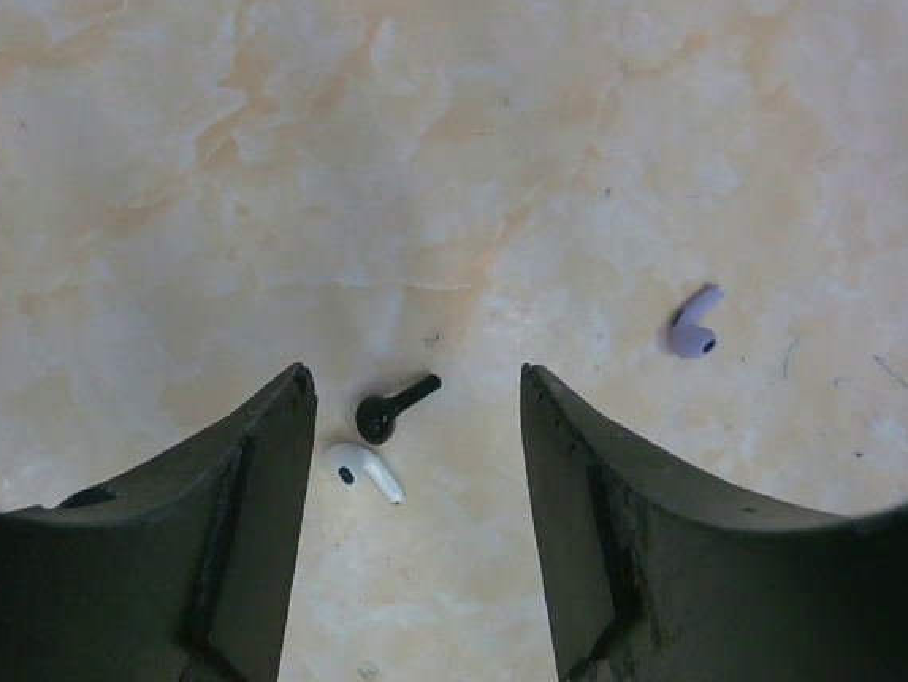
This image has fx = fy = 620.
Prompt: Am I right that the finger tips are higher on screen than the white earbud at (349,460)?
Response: Yes.

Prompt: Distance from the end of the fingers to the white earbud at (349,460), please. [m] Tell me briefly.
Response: Around 0.070 meters to the white earbud at (349,460).

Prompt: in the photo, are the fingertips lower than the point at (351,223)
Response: Yes.

